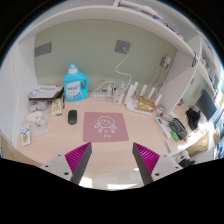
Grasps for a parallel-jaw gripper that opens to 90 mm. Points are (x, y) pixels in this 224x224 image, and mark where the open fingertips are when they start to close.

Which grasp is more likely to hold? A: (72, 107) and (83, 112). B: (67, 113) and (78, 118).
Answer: B

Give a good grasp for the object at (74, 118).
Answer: [[66, 117], [78, 117]]

